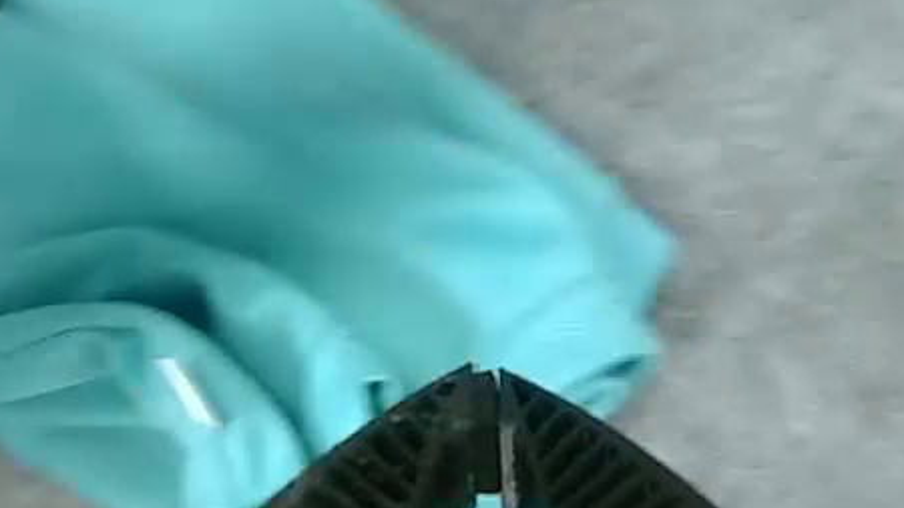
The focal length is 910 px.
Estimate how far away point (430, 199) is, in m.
0.223
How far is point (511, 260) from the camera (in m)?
0.226
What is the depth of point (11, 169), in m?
0.214
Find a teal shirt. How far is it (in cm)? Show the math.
Pixel: (258, 233)
Opposite edges: (79, 492), (379, 5)
Apparent size = √((379 − 79)² + (492 − 5)²) = 572 px
Real size ≈ 14.5 cm
Depth = focal length × real size / apparent size = 910 × 14.5 / 572 = 23.1 cm
